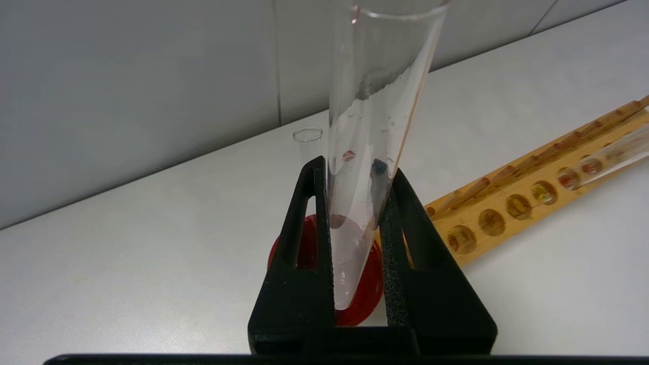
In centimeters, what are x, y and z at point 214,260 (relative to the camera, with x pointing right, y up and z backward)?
(-10.2, -7.6, -31.1)

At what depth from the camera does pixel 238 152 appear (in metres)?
0.361

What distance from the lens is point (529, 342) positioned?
0.299 metres

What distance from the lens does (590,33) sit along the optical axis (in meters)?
0.484

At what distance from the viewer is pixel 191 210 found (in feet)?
1.084

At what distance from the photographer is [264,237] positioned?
323 mm

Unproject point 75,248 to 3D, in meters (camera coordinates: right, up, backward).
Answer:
(-0.233, -0.065, -0.308)

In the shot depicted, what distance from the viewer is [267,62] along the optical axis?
0.989 ft

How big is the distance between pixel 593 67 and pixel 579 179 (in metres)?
0.290

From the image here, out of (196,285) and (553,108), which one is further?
(553,108)

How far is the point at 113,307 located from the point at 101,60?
0.209 m

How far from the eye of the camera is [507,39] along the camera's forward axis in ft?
1.523

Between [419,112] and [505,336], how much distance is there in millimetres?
253

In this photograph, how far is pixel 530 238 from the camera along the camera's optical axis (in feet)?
1.129

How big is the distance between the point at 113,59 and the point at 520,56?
1.604 feet

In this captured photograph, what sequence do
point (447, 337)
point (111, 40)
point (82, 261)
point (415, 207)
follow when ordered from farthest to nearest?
point (82, 261)
point (111, 40)
point (415, 207)
point (447, 337)

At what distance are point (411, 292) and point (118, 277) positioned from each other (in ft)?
1.026

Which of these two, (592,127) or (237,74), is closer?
(237,74)

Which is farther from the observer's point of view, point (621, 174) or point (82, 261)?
point (621, 174)

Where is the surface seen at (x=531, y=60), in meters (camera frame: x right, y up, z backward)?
(0.292, 0.166, -0.452)

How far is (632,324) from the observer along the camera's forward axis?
31.3 cm

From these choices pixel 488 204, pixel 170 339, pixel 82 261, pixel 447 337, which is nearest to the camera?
pixel 447 337

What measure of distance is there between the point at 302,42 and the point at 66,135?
213 mm
